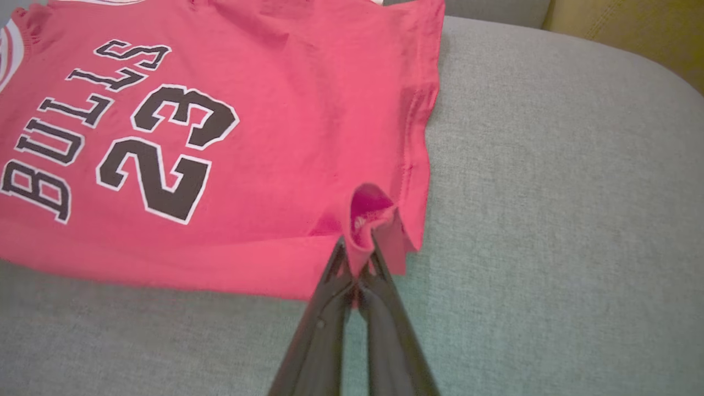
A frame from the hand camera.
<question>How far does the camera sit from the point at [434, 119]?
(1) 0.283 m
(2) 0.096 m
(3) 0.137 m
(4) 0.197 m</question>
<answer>(4) 0.197 m</answer>
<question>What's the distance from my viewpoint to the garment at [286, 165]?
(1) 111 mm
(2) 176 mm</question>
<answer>(2) 176 mm</answer>
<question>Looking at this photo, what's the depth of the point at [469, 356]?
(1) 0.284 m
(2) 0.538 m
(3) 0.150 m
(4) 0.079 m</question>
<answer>(3) 0.150 m</answer>
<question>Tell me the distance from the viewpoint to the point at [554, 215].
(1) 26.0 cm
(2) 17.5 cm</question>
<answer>(2) 17.5 cm</answer>
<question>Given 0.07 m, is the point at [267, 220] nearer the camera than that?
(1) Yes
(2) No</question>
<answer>(2) No</answer>
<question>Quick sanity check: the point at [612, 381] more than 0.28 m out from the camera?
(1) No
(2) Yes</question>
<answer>(1) No</answer>
